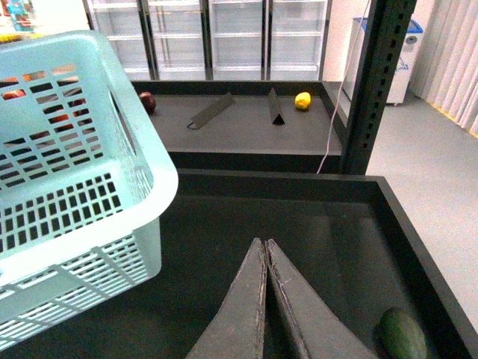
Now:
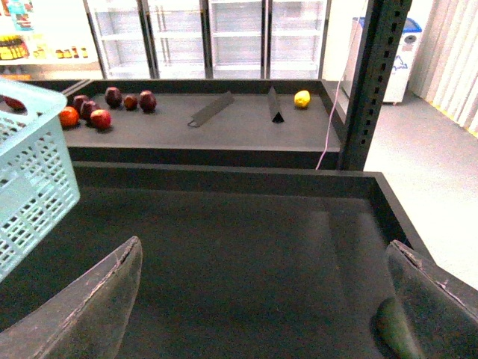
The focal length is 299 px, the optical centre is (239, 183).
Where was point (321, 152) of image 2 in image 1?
[322, 156]
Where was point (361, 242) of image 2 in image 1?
[364, 248]
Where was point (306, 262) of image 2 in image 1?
[307, 269]
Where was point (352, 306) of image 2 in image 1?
[354, 315]
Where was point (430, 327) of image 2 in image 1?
on the gripper
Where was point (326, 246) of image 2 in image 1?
[327, 252]
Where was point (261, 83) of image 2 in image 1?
[261, 84]
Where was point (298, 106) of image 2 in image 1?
[299, 108]
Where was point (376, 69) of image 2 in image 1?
[379, 72]
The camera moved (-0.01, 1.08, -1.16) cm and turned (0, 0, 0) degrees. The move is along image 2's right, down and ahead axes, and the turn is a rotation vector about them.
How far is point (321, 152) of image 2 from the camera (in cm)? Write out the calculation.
Match in image 1: (322, 156)
Lens distortion: small
With the camera's turn undone = (322, 156) rotated by (0, 0, 0) degrees = (322, 156)
Shift in y = 156 − 152 = 4 px, too small to triangulate
Depth ≈ 84.0 cm
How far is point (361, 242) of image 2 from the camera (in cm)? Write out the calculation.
Match in image 1: (364, 248)
Lens distortion: small
With the camera's turn undone = (364, 248) rotated by (0, 0, 0) degrees = (364, 248)
Shift in y = 248 − 242 = 6 px, too small to triangulate
Depth ≈ 64.8 cm
